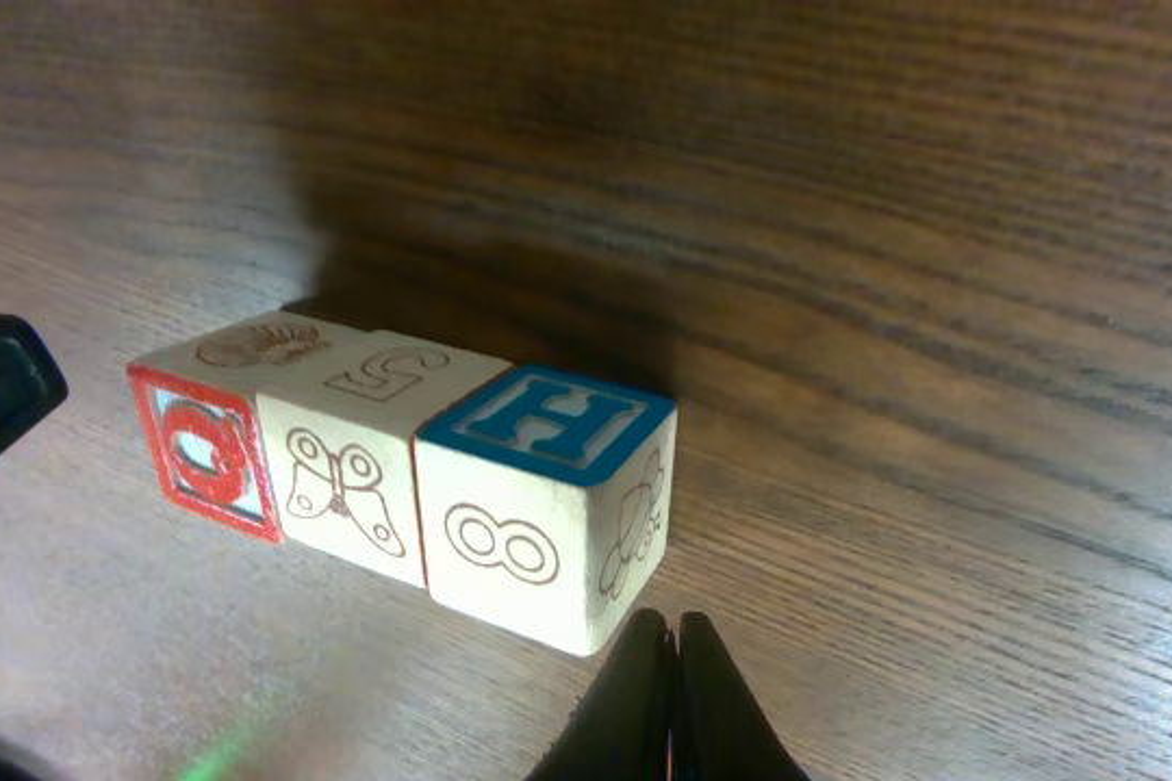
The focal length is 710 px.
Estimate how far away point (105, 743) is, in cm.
28.1
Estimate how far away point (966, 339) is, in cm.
9.5
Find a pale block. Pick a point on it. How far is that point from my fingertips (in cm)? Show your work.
Where the fingertips would meet: pixel (665, 647), depth ≈ 9.5 cm
Pale block: pixel (341, 411), depth ≈ 10.4 cm
Ahead = object depth − fingertip depth = 10.4 − 9.5 = 0.9 cm
Right of the fingertips ≈ -4.8 cm
Down from the fingertips ≈ -3.1 cm
Total distance = √(ahead² + right² + down²) = √(0.9² + (-4.8)² + (-3.1)²) = 5.8 cm
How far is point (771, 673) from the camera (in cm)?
13.2
